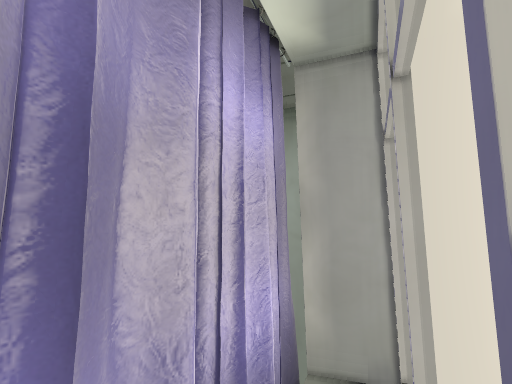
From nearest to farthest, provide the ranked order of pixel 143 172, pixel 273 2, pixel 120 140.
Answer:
pixel 120 140 < pixel 143 172 < pixel 273 2

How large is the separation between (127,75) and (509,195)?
2.316 ft

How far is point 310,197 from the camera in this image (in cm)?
169.0

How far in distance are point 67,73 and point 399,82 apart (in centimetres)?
82.5

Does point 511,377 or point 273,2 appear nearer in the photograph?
point 511,377

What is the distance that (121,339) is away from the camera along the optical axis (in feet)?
2.005

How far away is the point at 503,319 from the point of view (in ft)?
0.625

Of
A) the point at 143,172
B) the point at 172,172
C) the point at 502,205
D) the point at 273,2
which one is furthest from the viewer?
the point at 273,2

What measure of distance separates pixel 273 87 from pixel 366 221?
867 millimetres

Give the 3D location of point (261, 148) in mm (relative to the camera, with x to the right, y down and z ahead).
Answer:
(24, -192, 1326)

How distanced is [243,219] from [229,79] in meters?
0.534

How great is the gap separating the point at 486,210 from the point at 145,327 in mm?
664

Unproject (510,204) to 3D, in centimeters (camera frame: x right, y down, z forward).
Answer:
(14.8, 0.7, 17.5)

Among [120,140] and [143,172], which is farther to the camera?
[143,172]

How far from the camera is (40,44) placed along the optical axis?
489 millimetres

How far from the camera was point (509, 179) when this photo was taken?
0.176 meters

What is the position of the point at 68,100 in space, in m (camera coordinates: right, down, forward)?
(-0.314, -0.153, 0.503)

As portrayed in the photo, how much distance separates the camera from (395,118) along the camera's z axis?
0.864m

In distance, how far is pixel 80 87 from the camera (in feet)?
1.681

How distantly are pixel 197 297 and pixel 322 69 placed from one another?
143.7 cm

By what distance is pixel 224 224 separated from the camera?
104.9 centimetres

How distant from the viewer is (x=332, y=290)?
1605 millimetres

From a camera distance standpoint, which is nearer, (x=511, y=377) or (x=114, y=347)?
(x=511, y=377)
